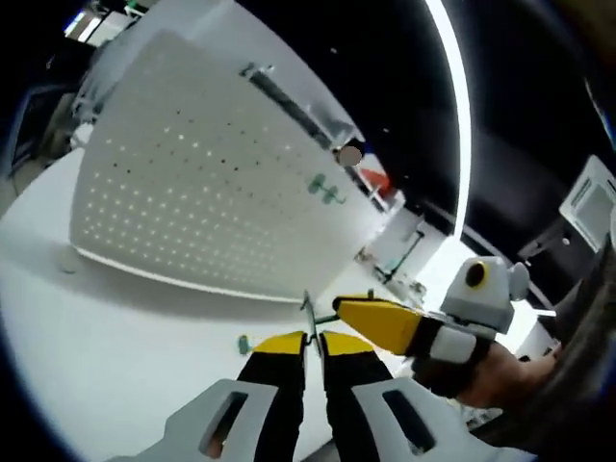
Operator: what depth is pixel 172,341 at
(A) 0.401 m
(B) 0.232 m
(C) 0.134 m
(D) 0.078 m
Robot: B
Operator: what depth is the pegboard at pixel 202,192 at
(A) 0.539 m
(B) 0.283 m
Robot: B
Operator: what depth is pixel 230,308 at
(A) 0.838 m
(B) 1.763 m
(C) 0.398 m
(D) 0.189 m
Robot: C
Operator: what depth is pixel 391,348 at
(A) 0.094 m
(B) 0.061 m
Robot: A
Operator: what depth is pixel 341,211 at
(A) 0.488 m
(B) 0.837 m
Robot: A
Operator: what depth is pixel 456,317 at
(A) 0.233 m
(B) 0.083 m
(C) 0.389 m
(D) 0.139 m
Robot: D
